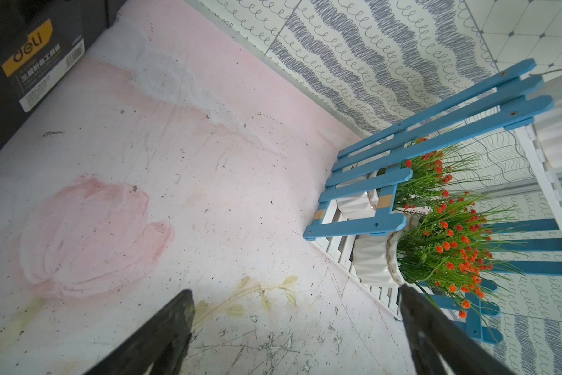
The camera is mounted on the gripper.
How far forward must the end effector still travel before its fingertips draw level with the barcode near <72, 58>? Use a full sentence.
The approach depth from the fingertips to the barcode near <72, 58> is about 17.7 cm.

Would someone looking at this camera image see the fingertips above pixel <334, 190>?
No.

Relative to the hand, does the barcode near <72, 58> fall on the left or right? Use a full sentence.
To bring the tool in line with the barcode near <72, 58>, nudge it left.

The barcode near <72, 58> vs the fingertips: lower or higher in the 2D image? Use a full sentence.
The barcode near <72, 58> is higher in the 2D image.

